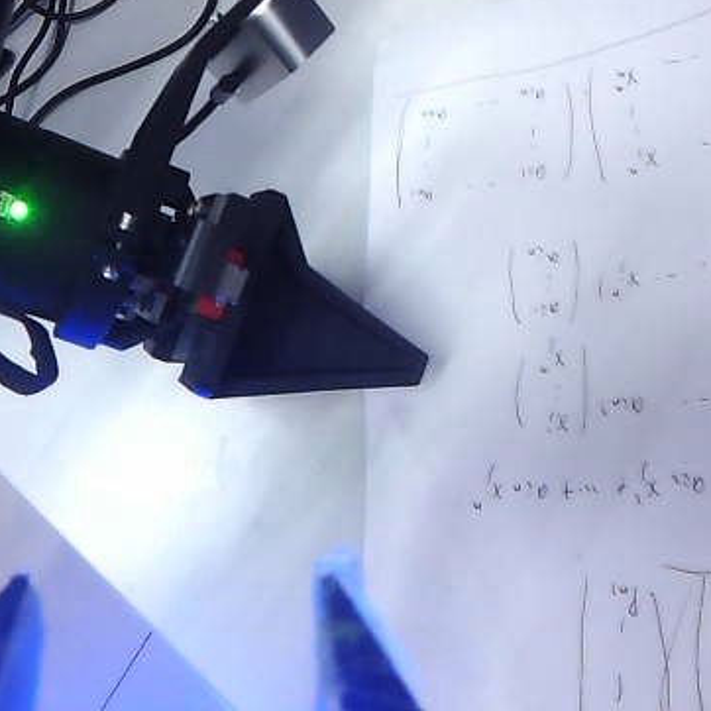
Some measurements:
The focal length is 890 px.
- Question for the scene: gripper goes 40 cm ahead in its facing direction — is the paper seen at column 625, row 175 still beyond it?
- No
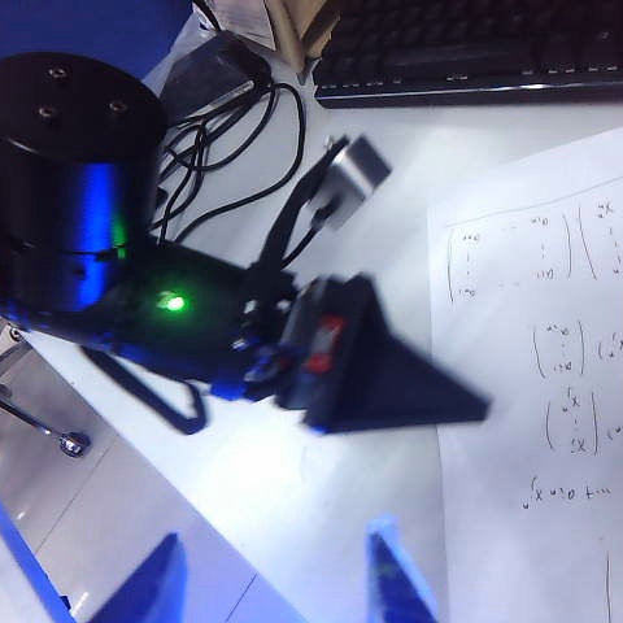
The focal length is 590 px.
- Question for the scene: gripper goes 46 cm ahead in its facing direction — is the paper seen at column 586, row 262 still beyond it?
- No
